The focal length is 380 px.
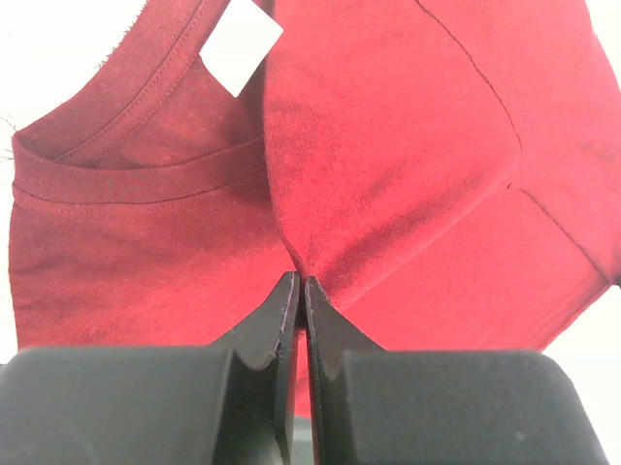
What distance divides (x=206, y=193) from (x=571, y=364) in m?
0.689

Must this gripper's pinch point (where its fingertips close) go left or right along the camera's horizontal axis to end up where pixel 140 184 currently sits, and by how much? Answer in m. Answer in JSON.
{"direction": "left", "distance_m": 0.076}

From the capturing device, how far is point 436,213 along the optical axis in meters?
0.249

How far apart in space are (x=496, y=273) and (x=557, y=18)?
219 mm

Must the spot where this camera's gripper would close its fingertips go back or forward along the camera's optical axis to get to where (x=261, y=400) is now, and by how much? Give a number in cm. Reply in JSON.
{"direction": "back", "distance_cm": 10.1}

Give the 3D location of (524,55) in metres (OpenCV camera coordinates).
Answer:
(0.136, -0.111, 0.231)

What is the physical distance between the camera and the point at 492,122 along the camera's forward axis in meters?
0.251

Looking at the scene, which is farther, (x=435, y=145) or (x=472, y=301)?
(x=472, y=301)

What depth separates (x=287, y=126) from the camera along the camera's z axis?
18.7cm

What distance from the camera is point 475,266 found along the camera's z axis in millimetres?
342

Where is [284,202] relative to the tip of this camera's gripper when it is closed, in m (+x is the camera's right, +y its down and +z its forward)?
(-0.007, -0.034, 0.035)

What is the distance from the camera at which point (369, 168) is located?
0.715 feet

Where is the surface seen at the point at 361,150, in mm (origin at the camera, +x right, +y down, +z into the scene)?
(33, -48, 214)

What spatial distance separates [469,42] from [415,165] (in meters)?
0.073

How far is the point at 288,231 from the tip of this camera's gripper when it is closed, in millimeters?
36

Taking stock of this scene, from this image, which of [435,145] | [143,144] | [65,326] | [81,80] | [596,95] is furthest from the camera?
[596,95]

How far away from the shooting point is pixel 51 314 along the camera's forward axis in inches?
7.68

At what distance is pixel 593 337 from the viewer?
59.0 cm

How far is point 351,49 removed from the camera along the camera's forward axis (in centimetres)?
18.9

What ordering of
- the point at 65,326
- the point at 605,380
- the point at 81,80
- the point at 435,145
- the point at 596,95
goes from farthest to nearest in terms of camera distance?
the point at 605,380
the point at 596,95
the point at 435,145
the point at 65,326
the point at 81,80

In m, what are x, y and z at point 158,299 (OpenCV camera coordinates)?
(-0.084, 0.037, 0.222)

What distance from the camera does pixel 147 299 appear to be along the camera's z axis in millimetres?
218

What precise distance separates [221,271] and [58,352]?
0.651ft

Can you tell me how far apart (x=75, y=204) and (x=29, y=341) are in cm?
8.5

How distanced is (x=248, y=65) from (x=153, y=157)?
0.202 feet

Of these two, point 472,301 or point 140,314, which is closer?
point 140,314

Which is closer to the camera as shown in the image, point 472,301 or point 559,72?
point 559,72
